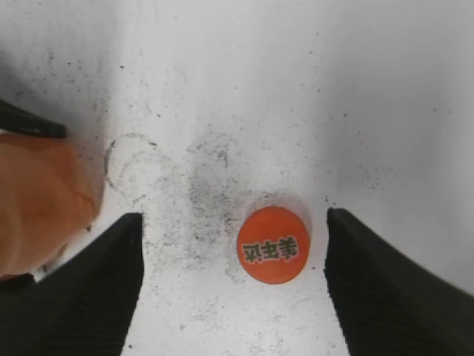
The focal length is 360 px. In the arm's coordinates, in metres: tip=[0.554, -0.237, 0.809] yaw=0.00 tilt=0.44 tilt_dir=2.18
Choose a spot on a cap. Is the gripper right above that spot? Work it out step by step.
Cap: pixel (273, 245)
Going straight down, the gripper lands at: (248, 226)
Offset right in the picture ≈ 0.011 m
Offset up in the picture ≈ -0.006 m
Picture right, in the arm's axes = (cos(yaw), sin(yaw)) = (cos(0.00), sin(0.00)) = (1.000, 0.000)
Picture up, in the arm's axes = (-sin(yaw), cos(yaw)) = (0.000, 1.000)
Move = offset right × picture right + offset up × picture up = 0.011 × (1.000, 0.000) + (-0.006) × (0.000, 1.000) = (0.011, -0.006) m
Target = tip + move = (0.554, -0.237) + (0.011, -0.006) = (0.565, -0.243) m
Length of the move = √(0.011² + (-0.006)²) = 0.013 m
Lined up (within 0.02 m)? 0.013 < 0.02, so yes
